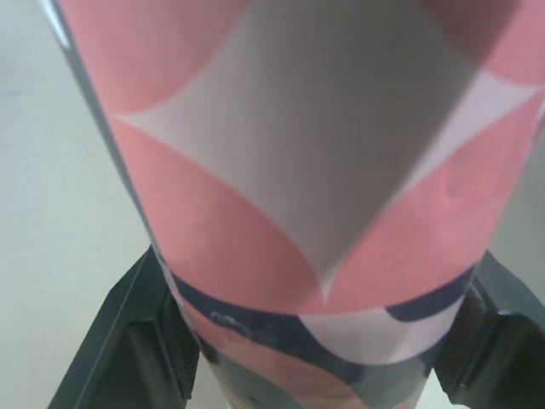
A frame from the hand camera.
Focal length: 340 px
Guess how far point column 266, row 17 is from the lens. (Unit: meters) About 0.036 m
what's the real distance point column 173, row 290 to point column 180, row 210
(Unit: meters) About 0.019 m
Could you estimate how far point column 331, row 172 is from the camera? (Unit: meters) About 0.044 m
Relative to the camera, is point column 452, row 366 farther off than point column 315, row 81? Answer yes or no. Yes
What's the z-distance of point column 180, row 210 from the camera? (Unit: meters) About 0.052 m
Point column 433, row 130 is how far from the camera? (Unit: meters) About 0.042 m
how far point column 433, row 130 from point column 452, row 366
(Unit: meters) About 0.051 m
